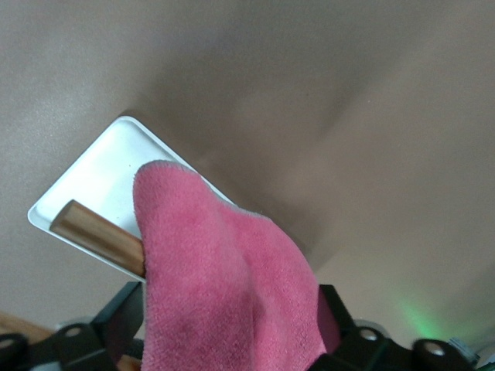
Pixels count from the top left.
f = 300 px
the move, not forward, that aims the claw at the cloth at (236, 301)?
right 0.4cm and up 0.9cm
